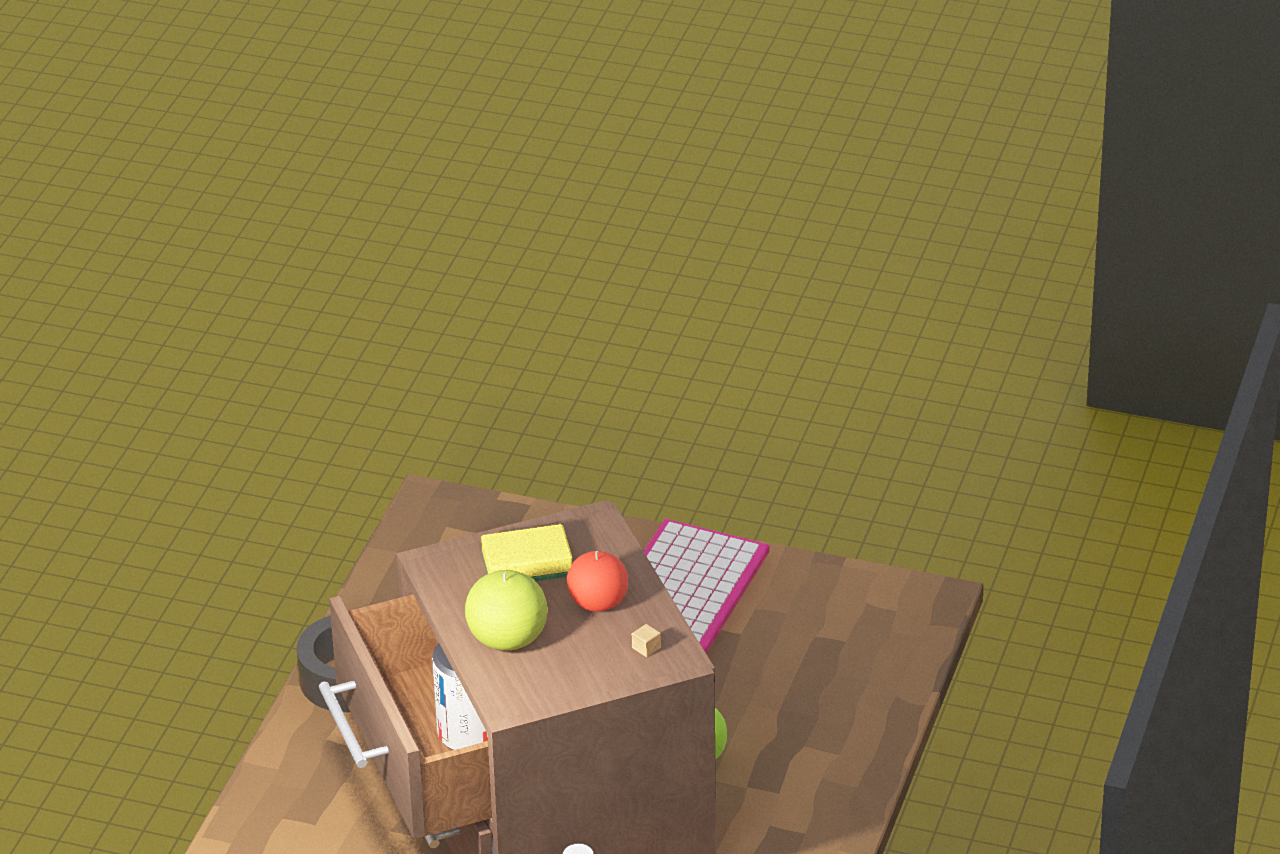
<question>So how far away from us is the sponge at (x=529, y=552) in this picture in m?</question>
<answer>~4.24 m</answer>
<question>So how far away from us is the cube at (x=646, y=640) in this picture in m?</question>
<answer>~4.13 m</answer>
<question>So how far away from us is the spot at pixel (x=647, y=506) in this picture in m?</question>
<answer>~5.80 m</answer>
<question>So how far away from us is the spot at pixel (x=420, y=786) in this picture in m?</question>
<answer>~4.10 m</answer>
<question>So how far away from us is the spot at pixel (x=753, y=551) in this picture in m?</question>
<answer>~4.70 m</answer>
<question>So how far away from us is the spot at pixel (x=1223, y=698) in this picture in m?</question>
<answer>~4.41 m</answer>
